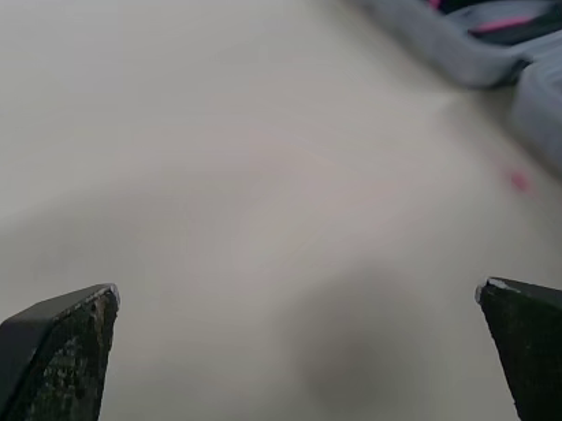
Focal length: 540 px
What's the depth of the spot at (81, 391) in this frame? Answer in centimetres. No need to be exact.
I'd say 8 centimetres.
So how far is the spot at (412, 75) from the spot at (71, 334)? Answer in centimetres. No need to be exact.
19 centimetres or so.
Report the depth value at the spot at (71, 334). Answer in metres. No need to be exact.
0.08 metres from the camera.
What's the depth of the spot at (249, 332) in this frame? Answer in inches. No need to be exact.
I'd estimate 6 inches.
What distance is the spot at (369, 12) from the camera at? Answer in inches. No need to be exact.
It's 10 inches away.
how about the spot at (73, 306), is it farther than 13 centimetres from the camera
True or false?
false
